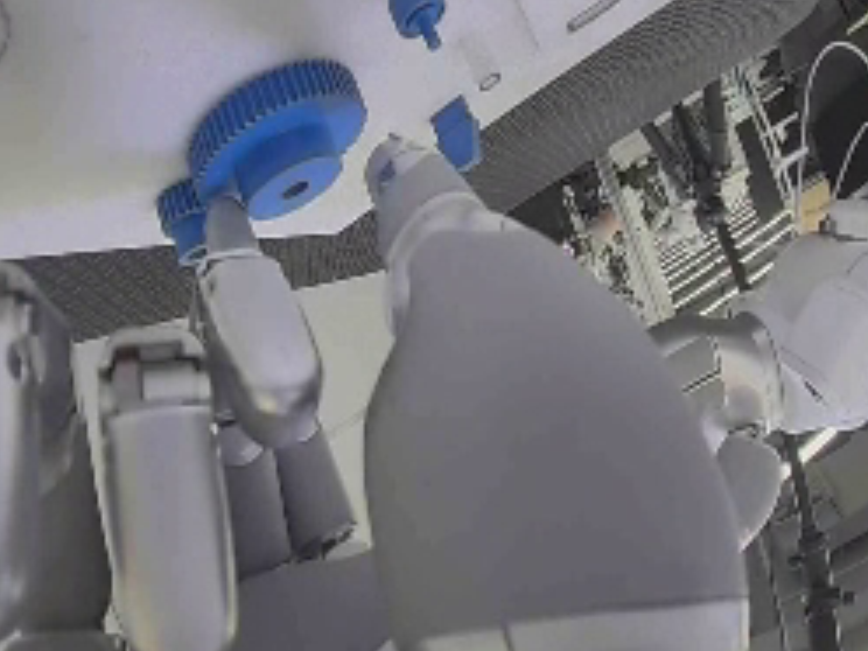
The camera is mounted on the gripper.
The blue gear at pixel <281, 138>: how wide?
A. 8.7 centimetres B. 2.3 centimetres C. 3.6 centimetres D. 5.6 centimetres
D.
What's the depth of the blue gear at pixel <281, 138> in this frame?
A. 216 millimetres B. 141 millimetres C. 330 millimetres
B.
